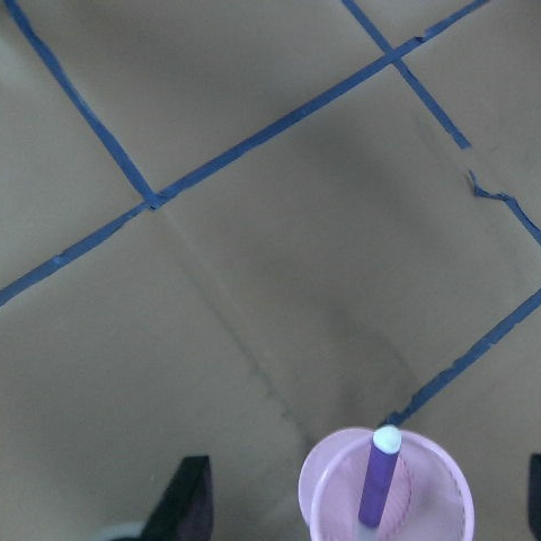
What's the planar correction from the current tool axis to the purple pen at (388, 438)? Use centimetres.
The in-plane displacement from the gripper axis to the purple pen at (388, 438) amounts to 1.7 cm right and 4.0 cm down.
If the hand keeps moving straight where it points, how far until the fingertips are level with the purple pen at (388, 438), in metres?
The along-axis distance from the fingertips to the purple pen at (388, 438) works out to 0.106 m.
